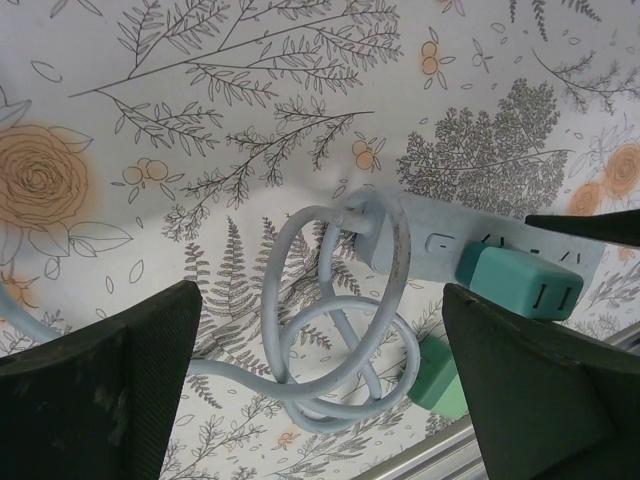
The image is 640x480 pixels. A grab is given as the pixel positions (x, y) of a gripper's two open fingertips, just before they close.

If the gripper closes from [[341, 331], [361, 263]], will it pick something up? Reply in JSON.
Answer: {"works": false, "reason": "too_narrow"}

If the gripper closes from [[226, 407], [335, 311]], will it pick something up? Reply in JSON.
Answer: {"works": false, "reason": "finger_hits_object"}

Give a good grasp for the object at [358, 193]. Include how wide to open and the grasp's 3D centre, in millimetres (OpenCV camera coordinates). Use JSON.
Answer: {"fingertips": [[334, 270], [366, 323]], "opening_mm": 35, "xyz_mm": [16, 27, 184]}

